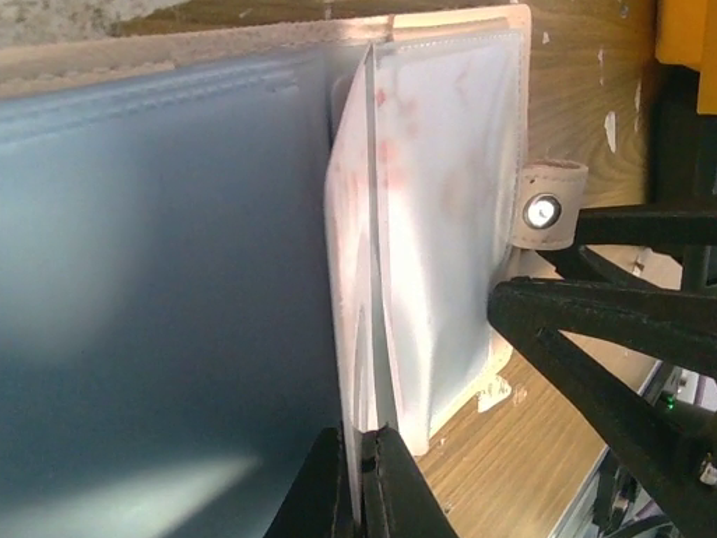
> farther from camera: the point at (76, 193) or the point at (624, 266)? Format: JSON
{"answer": "point at (624, 266)"}
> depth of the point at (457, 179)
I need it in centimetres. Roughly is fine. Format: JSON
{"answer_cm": 12}
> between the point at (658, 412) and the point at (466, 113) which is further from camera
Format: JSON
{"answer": "point at (658, 412)"}
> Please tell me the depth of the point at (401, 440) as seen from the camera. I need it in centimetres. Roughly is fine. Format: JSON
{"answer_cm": 9}
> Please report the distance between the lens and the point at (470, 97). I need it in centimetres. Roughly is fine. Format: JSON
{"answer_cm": 12}
